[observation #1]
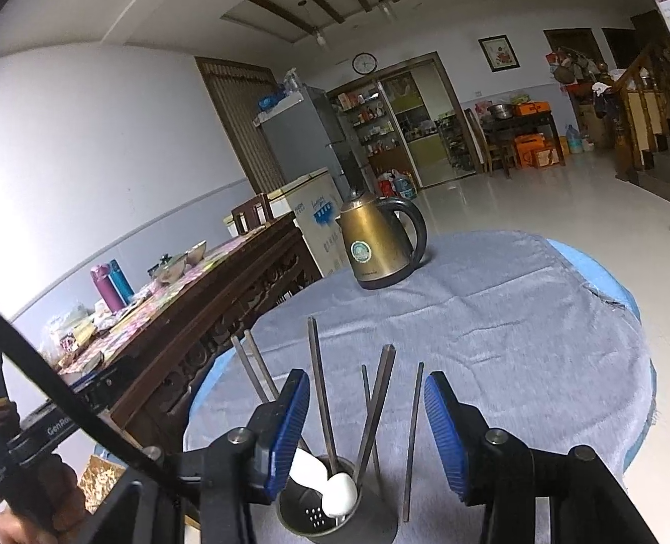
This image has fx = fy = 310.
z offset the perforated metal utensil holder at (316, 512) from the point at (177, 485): 15cm.
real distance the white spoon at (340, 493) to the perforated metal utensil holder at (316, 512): 6cm.
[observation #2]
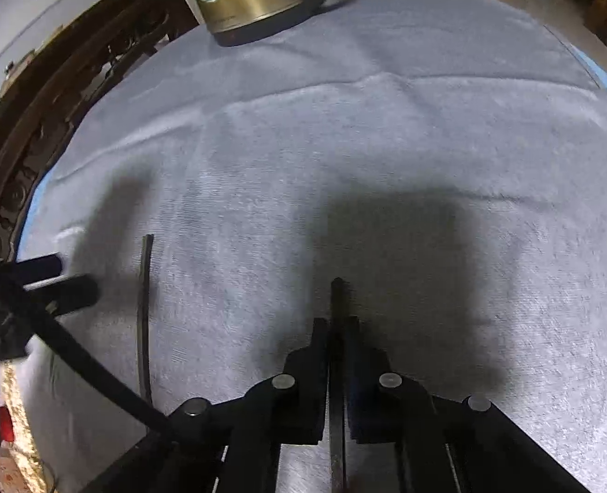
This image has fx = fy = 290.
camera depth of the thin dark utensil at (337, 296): 12cm.
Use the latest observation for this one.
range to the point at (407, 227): 13cm.
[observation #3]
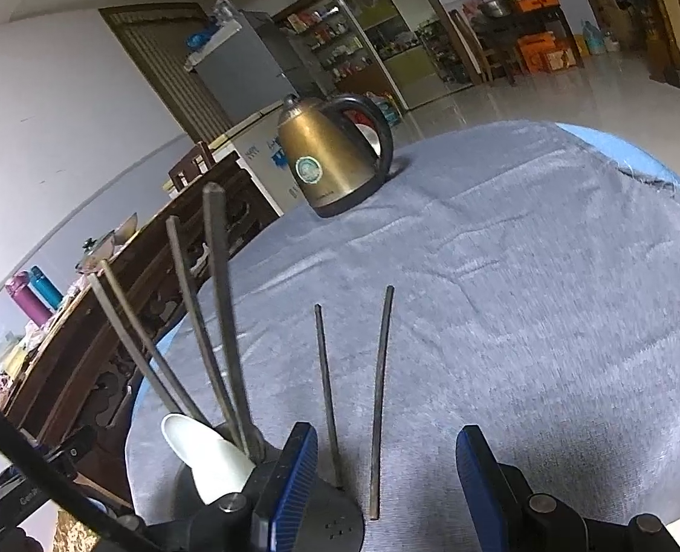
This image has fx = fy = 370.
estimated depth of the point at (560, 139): 46cm.
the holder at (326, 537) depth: 17cm.
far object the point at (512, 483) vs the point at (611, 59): The point at (611, 59).
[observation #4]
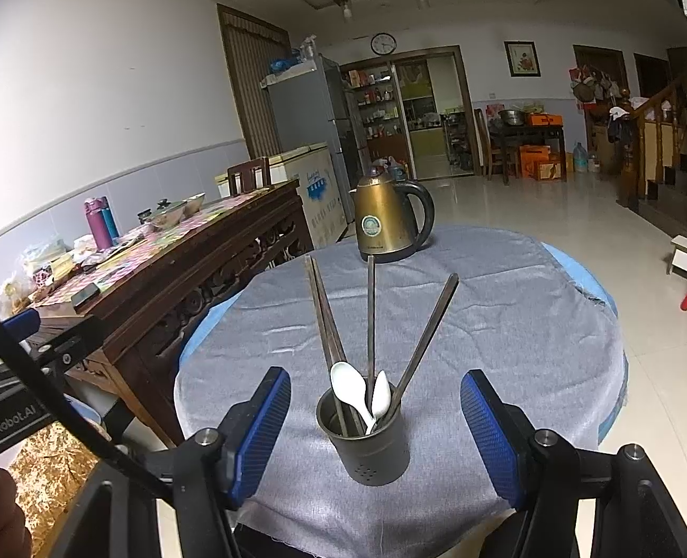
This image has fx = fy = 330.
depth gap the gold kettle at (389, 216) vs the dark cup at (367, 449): 51cm.
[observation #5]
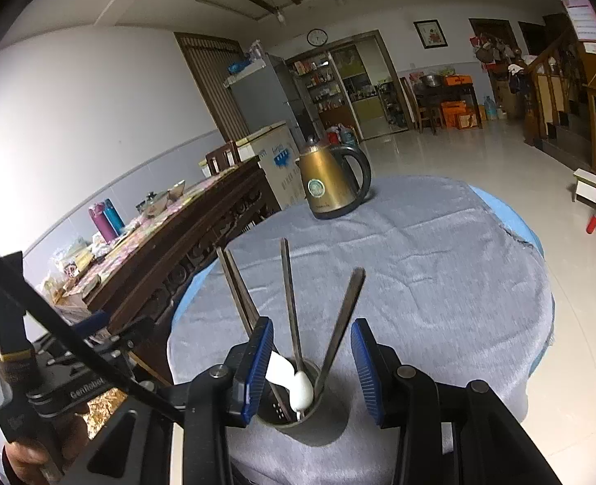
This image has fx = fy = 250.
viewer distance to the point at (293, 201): 241cm.
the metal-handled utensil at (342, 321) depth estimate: 16cm.
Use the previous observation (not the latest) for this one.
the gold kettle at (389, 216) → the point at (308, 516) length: 65cm.
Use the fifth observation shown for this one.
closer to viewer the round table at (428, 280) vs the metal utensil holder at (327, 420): The metal utensil holder.
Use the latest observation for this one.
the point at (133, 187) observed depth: 152cm.
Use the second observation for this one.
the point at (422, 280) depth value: 12cm.
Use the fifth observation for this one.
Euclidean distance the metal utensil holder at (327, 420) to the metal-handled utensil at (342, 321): 13cm.
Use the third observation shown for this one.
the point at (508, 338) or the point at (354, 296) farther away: The point at (354, 296).
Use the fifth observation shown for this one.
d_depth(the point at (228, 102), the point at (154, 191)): 106cm.
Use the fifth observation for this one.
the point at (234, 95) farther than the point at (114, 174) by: 145cm.
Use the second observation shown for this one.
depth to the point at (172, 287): 16cm.
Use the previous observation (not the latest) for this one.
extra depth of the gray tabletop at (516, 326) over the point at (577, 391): 15cm.
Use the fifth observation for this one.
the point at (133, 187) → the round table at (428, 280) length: 188cm.
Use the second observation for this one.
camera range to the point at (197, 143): 20cm.
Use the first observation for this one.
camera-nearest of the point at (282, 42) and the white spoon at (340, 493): The white spoon at (340, 493).
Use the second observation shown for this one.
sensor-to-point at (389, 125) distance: 16cm.
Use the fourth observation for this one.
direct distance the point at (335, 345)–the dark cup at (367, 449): 11cm.
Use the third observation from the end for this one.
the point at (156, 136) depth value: 223cm.
